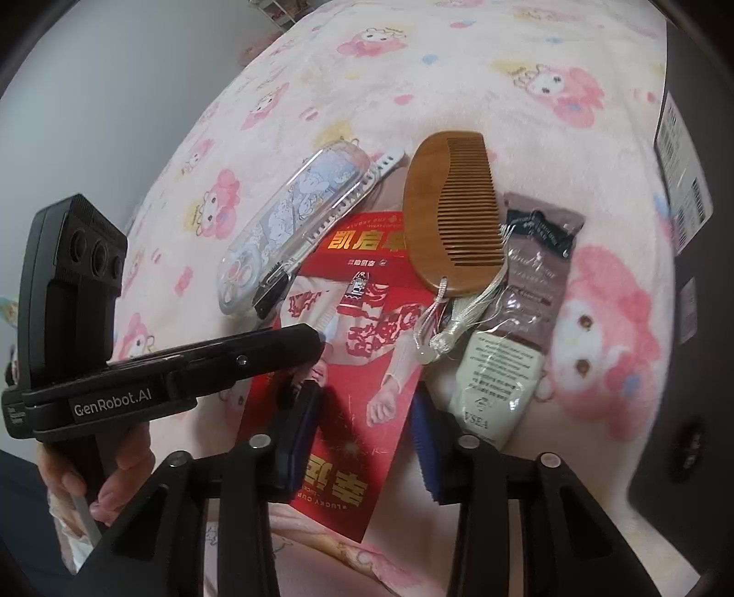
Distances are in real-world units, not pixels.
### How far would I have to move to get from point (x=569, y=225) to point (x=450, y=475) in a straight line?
approximately 12.6 cm

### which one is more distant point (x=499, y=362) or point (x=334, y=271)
point (x=334, y=271)

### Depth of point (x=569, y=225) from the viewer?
approximately 10.9 cm

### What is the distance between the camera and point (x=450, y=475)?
approximately 6.7 cm

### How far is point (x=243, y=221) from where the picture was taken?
approximately 23.6 cm

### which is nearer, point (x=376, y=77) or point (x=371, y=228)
point (x=371, y=228)

